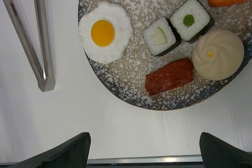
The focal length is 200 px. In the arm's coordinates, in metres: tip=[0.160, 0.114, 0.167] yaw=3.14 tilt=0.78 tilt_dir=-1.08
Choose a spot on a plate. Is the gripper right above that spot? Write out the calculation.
Plate: pixel (135, 73)
Spot straight below the gripper: (188, 107)
Offset right in the image ≈ -0.088 m
Offset up in the image ≈ 0.048 m
Image right, in the arm's axes = (cos(yaw), sin(yaw)) = (cos(3.14), sin(3.14)) = (-1.000, 0.002)
Image up, in the arm's axes = (-sin(yaw), cos(yaw)) = (-0.002, -1.000)
Move = offset right · image right + offset up · image up = -0.088 · (-1.000, 0.002) + 0.048 · (-0.002, -1.000) = (0.088, -0.048) m
New position = tip + move = (0.160, 0.114) + (0.088, -0.048) = (0.248, 0.066) m
Length of the move = √(0.088² + (-0.048)²) = 0.100 m
Lined up (within 0.02 m)? 0.100 ≥ 0.02, so no
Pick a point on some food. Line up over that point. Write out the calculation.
Food: pixel (169, 76)
Spot straight below the gripper: (188, 107)
Offset right in the image ≈ -0.025 m
Offset up in the image ≈ 0.043 m
Image right, in the arm's axes = (cos(yaw), sin(yaw)) = (cos(3.14), sin(3.14)) = (-1.000, 0.002)
Image up, in the arm's axes = (-sin(yaw), cos(yaw)) = (-0.002, -1.000)
Move = offset right · image right + offset up · image up = -0.025 · (-1.000, 0.002) + 0.043 · (-0.002, -1.000) = (0.025, -0.043) m
New position = tip + move = (0.160, 0.114) + (0.025, -0.043) = (0.185, 0.071) m
Length of the move = √(0.025² + (-0.043)²) = 0.050 m
Lined up before the move (within 0.02 m)? 0.050 ≥ 0.02, so no
